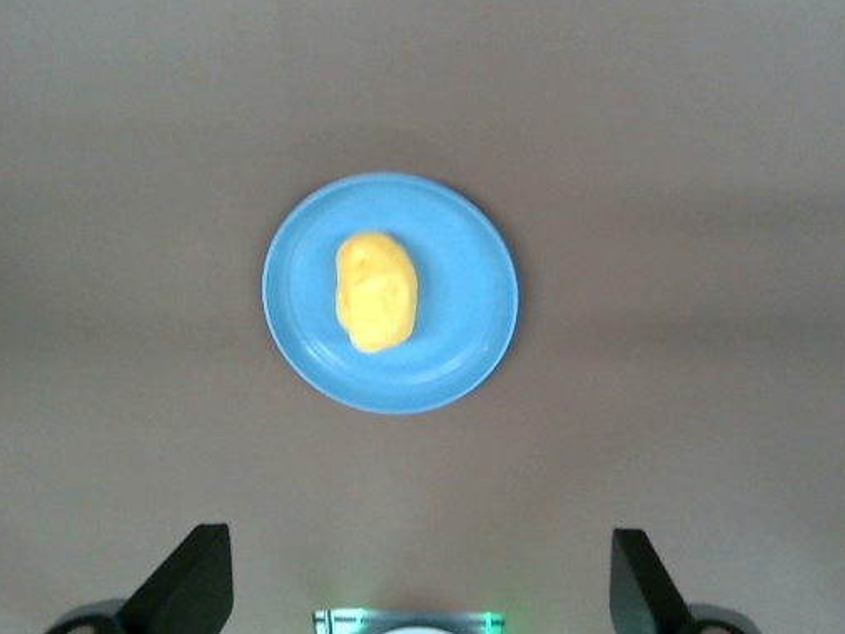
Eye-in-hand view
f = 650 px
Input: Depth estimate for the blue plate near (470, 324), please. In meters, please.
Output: Roughly 0.517 m from the viewpoint.
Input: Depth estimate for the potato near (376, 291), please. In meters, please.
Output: Roughly 0.468 m from the viewpoint.
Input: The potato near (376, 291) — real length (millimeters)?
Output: It comes to about 88 mm.
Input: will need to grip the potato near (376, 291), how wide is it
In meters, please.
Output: The potato near (376, 291): about 0.059 m.
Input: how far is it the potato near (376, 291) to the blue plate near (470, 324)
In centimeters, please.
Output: Around 8.7 cm, point to point.
